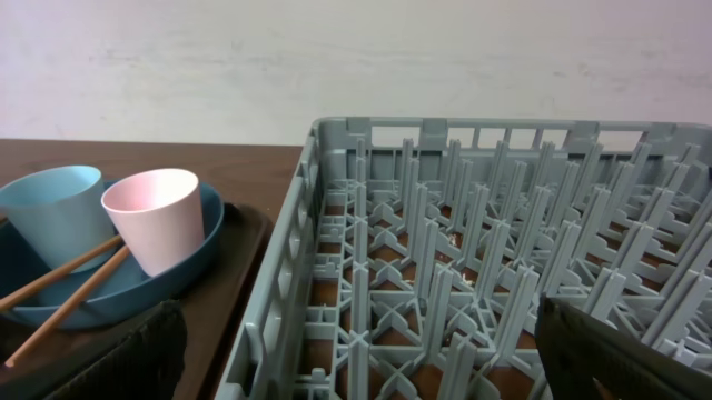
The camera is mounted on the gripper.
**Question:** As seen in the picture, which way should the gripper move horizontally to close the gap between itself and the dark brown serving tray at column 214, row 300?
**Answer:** left

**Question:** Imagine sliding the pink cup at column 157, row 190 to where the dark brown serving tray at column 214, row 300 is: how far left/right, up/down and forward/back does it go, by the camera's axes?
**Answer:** 6 cm to the right / 10 cm down / 2 cm back

